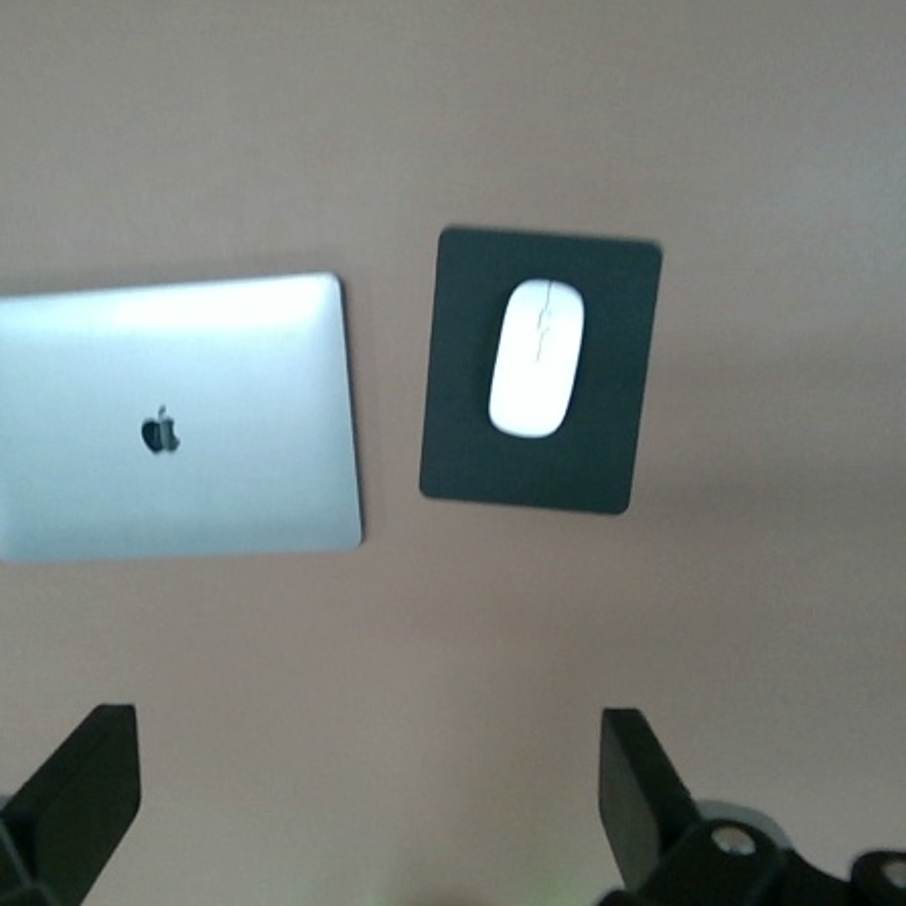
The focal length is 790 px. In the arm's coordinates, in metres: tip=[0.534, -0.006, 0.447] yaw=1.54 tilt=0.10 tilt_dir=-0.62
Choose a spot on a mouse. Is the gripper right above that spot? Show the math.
Mouse: pixel (540, 345)
Going straight down, the gripper lands at: (437, 429)
Offset right in the picture ≈ 0.076 m
Offset up in the picture ≈ 0.064 m
Picture right, in the arm's axes = (cos(yaw), sin(yaw)) = (cos(1.54), sin(1.54)) = (0.031, 1.000)
Picture up, in the arm's axes = (-sin(yaw), cos(yaw)) = (-1.000, 0.031)
Move = offset right · picture right + offset up · picture up = 0.076 · (0.031, 1.000) + 0.064 · (-1.000, 0.031) = (-0.062, 0.078) m
New position = tip + move = (0.534, -0.006) + (-0.062, 0.078) = (0.472, 0.072) m
Length of the move = √((-0.062)² + 0.078²) = 0.100 m
Lined up (within 0.02 m)? 0.100 ≥ 0.02, so no
